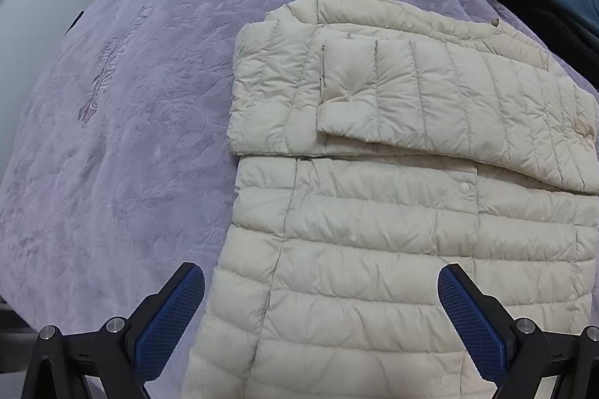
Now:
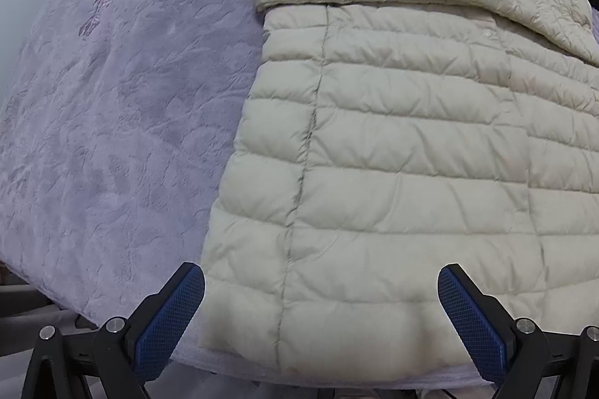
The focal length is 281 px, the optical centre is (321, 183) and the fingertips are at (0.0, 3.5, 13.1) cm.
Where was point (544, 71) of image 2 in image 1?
[520, 225]
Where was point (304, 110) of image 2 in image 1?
[261, 289]
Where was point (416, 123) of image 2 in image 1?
[359, 308]
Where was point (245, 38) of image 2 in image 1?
[220, 184]
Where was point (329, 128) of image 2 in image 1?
[280, 310]
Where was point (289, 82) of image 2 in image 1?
[250, 260]
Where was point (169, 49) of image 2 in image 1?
[155, 179]
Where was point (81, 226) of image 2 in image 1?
[88, 322]
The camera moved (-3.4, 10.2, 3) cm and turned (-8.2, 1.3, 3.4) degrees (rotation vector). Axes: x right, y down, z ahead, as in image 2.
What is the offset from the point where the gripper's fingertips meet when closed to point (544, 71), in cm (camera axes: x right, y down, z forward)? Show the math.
Match in image 1: (520, 225)
Lens distortion: too large to triangulate
Estimated depth ≈ 17.8 cm
Right of the camera ≈ 20.1 cm
Down from the camera ≈ -10.1 cm
Offset = (right, down, depth) − fingertips = (20.1, -10.1, 17.8) − (0.0, 3.5, 13.1) = (20.1, -13.6, 4.7) cm
Would closing now pinch that exact spot? no
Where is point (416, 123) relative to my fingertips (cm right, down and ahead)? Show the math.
Match in image 1: (359, 308)
Lens distortion: too large to triangulate
Estimated depth ≈ 16.9 cm
Right of the camera ≈ 6.0 cm
Down from the camera ≈ -3.8 cm
Offset = (right, down, depth) − fingertips = (6.0, -3.8, 16.9) − (0.0, 3.5, 13.1) = (6.0, -7.3, 3.8) cm
Would closing now pinch that exact spot? no
